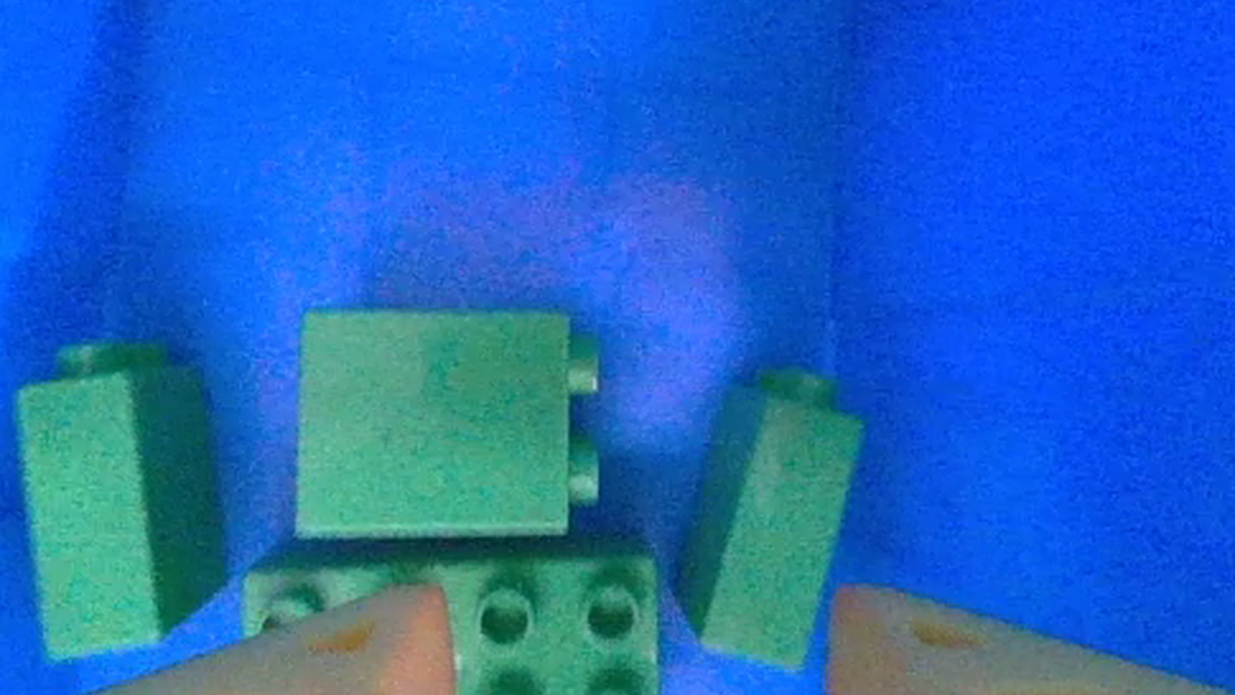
To bring the green brick at (431,411) to the green lego at (120,479), is the motion to the right or to the left in the image? Return JSON. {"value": "left"}
Is the width of the green brick at (431,411) under 3 in? Return JSON. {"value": true}
